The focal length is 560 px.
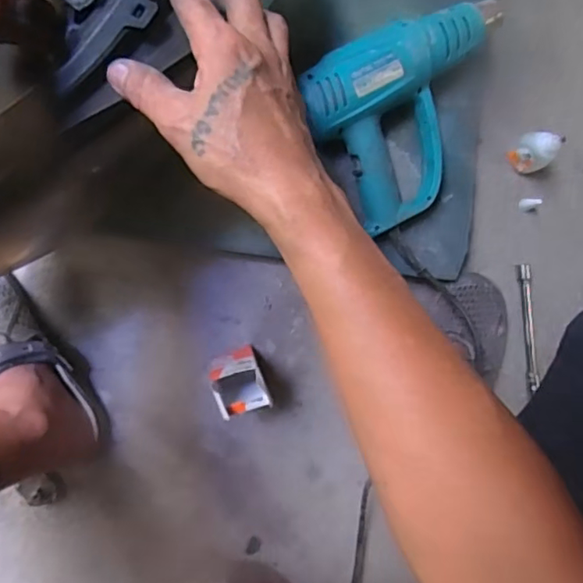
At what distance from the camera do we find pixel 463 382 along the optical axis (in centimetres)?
26.7

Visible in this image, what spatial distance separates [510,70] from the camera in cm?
65.5

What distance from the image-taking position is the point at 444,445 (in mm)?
260

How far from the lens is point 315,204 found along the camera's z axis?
0.933 ft

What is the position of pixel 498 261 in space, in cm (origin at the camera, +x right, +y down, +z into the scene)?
(25.4, -3.6, 67.9)

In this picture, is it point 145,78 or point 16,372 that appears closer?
point 145,78

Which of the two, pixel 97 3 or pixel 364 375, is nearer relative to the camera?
pixel 364 375

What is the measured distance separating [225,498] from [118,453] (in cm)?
13.1

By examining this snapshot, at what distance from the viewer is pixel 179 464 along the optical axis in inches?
24.65

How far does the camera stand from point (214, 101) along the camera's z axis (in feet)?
0.949

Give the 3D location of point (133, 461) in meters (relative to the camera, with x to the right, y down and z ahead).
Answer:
(-0.176, 0.189, 0.629)

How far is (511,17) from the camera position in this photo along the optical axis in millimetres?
659

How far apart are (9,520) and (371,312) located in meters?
0.530

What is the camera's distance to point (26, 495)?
591 mm

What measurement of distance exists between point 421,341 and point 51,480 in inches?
19.76

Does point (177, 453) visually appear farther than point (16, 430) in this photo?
Yes

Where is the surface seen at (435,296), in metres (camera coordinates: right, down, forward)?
(0.165, 0.005, 0.639)

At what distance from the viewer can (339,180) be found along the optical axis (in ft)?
1.937

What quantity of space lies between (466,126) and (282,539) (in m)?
0.521

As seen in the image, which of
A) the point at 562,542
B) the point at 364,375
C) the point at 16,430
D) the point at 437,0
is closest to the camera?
the point at 562,542

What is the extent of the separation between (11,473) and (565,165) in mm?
664

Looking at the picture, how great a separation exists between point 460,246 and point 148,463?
1.394 ft

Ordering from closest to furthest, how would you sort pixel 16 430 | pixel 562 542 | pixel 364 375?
pixel 562 542, pixel 364 375, pixel 16 430
